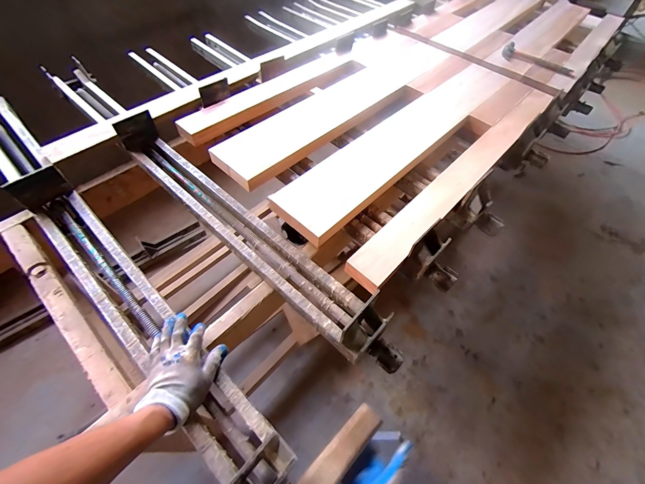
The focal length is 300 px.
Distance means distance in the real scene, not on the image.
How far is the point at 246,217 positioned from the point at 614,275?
1.935 metres

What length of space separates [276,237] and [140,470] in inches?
42.65

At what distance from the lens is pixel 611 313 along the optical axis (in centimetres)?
148.2

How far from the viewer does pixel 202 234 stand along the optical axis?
5.826 ft

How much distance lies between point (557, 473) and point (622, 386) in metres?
0.515

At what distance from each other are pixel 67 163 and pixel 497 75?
5.225 ft

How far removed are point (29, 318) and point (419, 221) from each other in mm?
1862

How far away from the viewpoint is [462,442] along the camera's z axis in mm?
1176

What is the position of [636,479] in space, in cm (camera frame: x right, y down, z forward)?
(113.6, 85.9, 108.5)

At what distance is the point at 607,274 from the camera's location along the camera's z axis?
1604 mm

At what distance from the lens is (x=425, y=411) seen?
1.250 metres

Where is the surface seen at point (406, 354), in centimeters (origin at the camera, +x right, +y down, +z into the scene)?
(38.7, 51.9, 138.2)

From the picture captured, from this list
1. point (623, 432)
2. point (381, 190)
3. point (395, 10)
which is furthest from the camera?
point (395, 10)

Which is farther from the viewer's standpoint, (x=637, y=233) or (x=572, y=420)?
(x=637, y=233)

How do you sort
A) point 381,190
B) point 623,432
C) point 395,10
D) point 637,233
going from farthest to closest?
point 637,233 → point 395,10 → point 623,432 → point 381,190

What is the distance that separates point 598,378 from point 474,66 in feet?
4.761

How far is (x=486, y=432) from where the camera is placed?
118.7cm

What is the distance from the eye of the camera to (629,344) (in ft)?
4.506

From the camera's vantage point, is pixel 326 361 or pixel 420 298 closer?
pixel 326 361

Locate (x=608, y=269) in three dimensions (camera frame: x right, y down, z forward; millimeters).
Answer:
(1550, 148, 1621)

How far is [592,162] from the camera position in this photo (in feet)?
7.007

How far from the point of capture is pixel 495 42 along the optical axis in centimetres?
134.8

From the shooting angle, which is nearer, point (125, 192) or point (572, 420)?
point (125, 192)
